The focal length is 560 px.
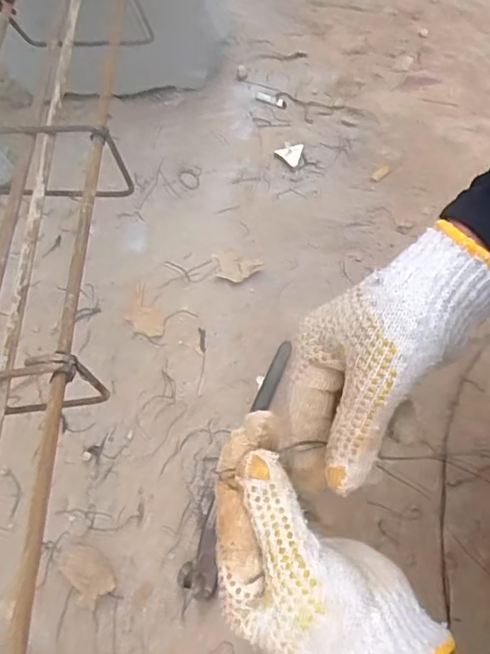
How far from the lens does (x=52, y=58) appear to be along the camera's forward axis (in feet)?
1.62

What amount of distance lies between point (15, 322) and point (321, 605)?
246 millimetres

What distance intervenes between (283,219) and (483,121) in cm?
26.2

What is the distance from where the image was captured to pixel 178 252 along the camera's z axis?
627 millimetres

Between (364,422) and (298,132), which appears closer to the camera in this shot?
(364,422)

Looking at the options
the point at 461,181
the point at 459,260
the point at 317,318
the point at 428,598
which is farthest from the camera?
the point at 461,181

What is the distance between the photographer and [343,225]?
60.1 cm

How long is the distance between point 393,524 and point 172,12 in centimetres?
57.3

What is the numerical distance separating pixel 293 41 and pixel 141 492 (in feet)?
1.95

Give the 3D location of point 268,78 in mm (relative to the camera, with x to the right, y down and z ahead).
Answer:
(30, -320, 701)

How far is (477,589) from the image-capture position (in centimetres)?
44.0

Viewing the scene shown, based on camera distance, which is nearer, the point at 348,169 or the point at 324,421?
the point at 324,421

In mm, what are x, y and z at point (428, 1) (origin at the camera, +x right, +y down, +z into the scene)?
(247, -439, 705)

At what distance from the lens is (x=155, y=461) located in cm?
53.6

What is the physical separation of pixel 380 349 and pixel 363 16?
0.65m

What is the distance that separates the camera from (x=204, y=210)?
0.65m

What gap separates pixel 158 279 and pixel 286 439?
1.140 feet

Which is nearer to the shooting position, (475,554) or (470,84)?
(475,554)

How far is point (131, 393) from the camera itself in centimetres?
56.7

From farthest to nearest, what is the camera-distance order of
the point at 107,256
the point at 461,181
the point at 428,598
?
1. the point at 107,256
2. the point at 461,181
3. the point at 428,598

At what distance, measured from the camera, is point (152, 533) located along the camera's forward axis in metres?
0.50

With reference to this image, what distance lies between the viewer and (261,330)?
565 mm

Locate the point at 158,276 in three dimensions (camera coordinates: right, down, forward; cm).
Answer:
(-9.1, -5.6, 61.7)
